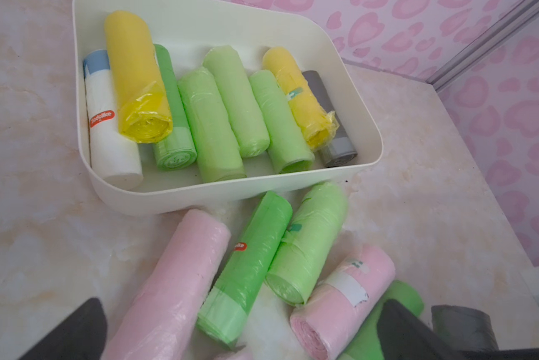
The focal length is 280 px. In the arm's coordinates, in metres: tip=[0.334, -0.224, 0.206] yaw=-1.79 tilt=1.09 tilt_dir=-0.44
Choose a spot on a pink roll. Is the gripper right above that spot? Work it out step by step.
Pink roll: pixel (171, 305)
Spot straight below the gripper: (165, 334)
Gap right in the picture ≈ 0.002 m
Gap up in the picture ≈ 0.019 m
Picture right, in the arm's axes = (cos(yaw), sin(yaw)) = (cos(-1.79), sin(-1.79)) = (-0.217, -0.976)
Picture up, in the arm's axes = (-sin(yaw), cos(yaw)) = (0.976, -0.217)
Move = gap right × picture right + gap up × picture up = 0.002 × (-0.217, -0.976) + 0.019 × (0.976, -0.217) = (0.018, -0.006) m
Goal = tip + move = (0.334, -0.224) + (0.018, -0.006) = (0.352, -0.230) m
Length of the move = √(0.018² + (-0.006)²) = 0.019 m
Lined up (within 0.02 m)? 0.019 < 0.02, so yes
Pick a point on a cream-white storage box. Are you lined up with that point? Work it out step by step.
Cream-white storage box: pixel (195, 200)
Spot straight below the gripper: (165, 334)
Gap right in the picture ≈ 0.015 m
Gap up in the picture ≈ 0.107 m
Picture right, in the arm's axes = (cos(yaw), sin(yaw)) = (cos(-1.79), sin(-1.79)) = (-0.217, -0.976)
Picture up, in the arm's axes = (-sin(yaw), cos(yaw)) = (0.976, -0.217)
Move = gap right × picture right + gap up × picture up = 0.015 × (-0.217, -0.976) + 0.107 × (0.976, -0.217) = (0.101, -0.038) m
Goal = tip + move = (0.334, -0.224) + (0.101, -0.038) = (0.435, -0.262) m
Length of the move = √(0.101² + (-0.038)²) = 0.108 m
Lined up (within 0.02 m)? 0.108 ≥ 0.02, so no
